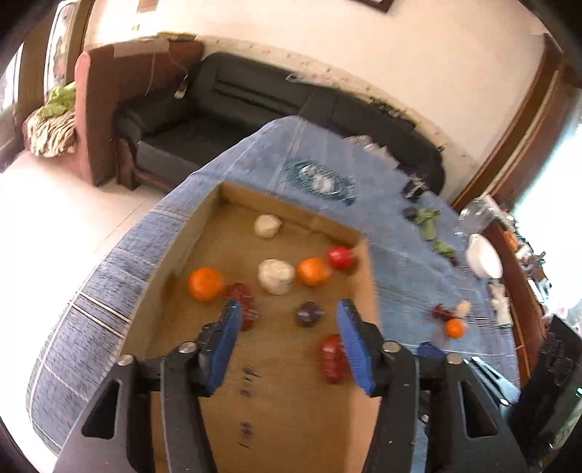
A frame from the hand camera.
**Question:** Looking at this photo, what's the depth of the cardboard box at pixel 279,419 in centimetres?
**Answer:** 14.5 cm

**Question:** Not the length, the width: how wide is the tomato at pixel 340,257 in centimetres?
**Answer:** 3.5 cm

